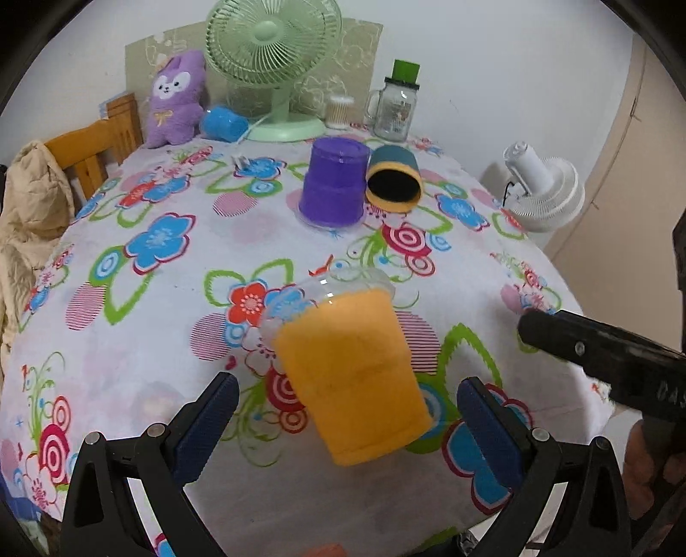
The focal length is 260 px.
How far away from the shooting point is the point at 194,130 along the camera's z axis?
40.2 cm

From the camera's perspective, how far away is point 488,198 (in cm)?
38.1

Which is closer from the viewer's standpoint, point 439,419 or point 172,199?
point 439,419

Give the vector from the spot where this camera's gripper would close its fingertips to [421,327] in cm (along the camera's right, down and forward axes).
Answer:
(5.8, -1.3, 6.6)

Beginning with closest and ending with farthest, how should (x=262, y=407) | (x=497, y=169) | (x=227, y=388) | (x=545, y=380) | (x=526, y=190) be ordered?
(x=227, y=388), (x=262, y=407), (x=545, y=380), (x=526, y=190), (x=497, y=169)

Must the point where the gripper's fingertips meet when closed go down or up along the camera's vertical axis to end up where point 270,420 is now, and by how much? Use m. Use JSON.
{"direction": "down", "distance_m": 0.037}

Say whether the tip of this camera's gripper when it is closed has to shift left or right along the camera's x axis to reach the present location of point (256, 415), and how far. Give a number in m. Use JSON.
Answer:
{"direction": "left", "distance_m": 0.053}

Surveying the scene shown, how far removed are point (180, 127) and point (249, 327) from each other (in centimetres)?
48.8

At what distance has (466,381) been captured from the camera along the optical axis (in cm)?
10.2

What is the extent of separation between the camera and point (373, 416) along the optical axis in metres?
0.101

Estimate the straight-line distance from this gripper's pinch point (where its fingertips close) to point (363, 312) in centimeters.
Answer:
3.5

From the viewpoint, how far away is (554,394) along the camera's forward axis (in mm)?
170

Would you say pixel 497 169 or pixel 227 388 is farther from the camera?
pixel 497 169

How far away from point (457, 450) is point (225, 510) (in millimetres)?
146

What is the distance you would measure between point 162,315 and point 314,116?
57.2cm

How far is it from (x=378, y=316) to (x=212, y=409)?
79mm

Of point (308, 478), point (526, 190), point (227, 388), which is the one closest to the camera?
point (227, 388)

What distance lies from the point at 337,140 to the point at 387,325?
191 mm

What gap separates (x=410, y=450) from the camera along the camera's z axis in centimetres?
13.8

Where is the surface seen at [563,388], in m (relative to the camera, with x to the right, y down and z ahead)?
(0.204, 0.083, 0.174)

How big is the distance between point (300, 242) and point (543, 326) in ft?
0.667

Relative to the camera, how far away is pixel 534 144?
0.641 metres

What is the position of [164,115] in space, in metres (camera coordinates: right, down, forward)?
(-0.359, -0.366, 0.331)

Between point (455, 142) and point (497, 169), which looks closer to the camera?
point (455, 142)

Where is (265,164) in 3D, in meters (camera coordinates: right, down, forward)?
(-0.117, -0.197, 0.335)

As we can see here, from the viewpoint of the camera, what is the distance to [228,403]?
0.321 ft

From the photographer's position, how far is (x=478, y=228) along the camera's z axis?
0.305 metres
